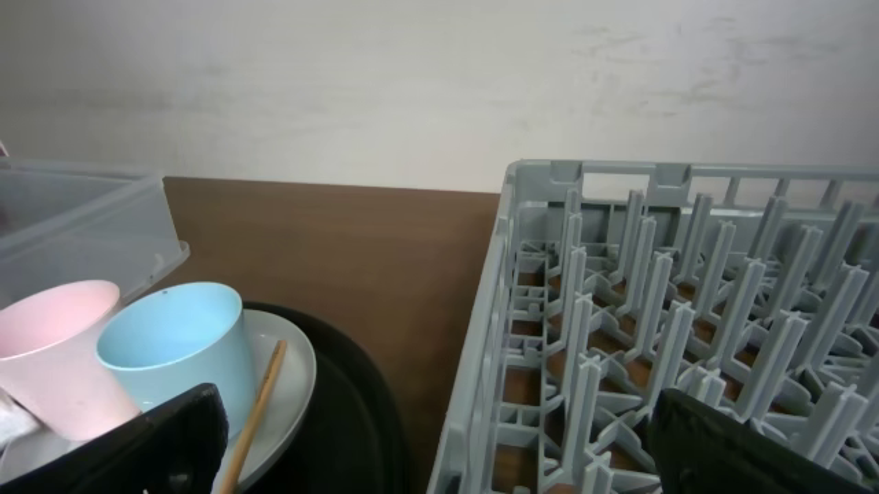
fingertips to the light-blue cup at <172, 342> - 0.250 metres.
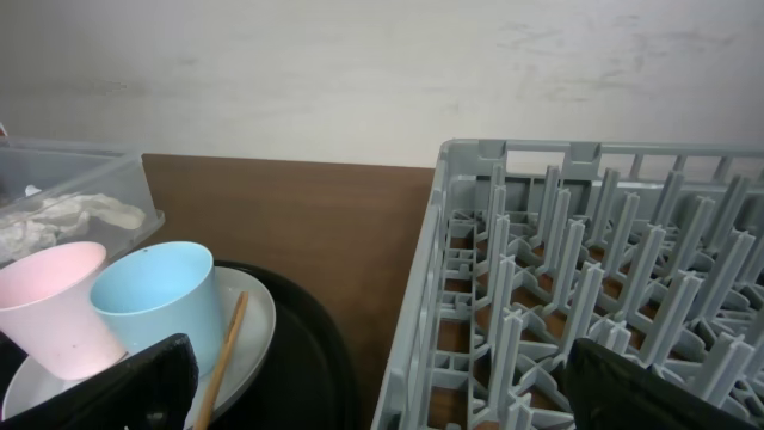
fingertips to the light-blue cup at <171, 270> - 0.243 metres.
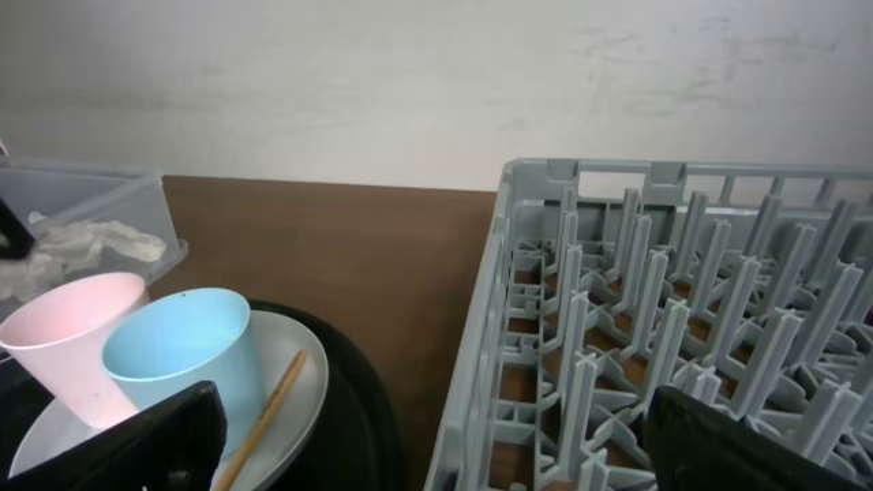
fingertips to the light-blue cup at <180, 345> - 0.250 metres.
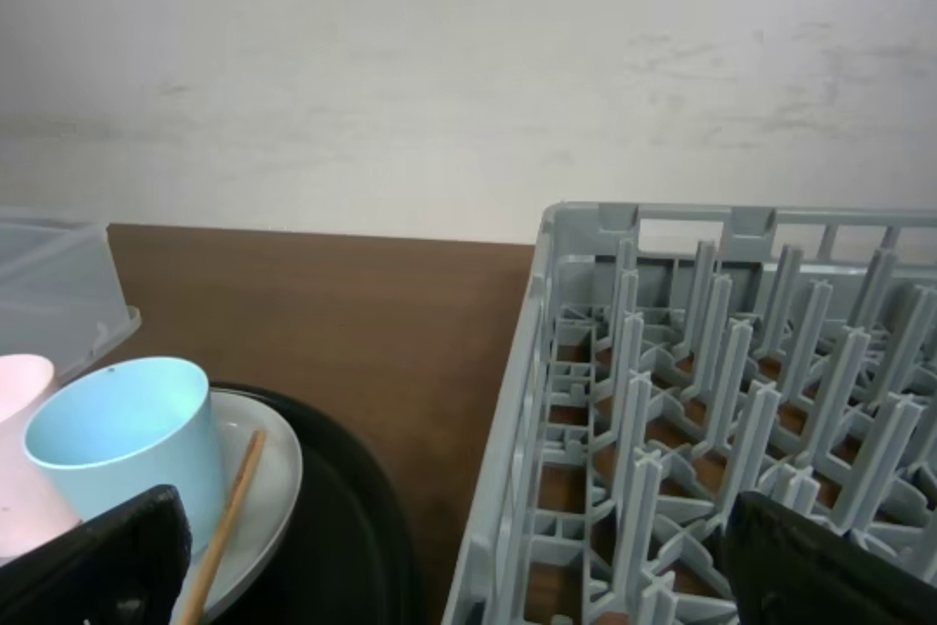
fingertips to the plate at <243, 415> - 0.300 metres.
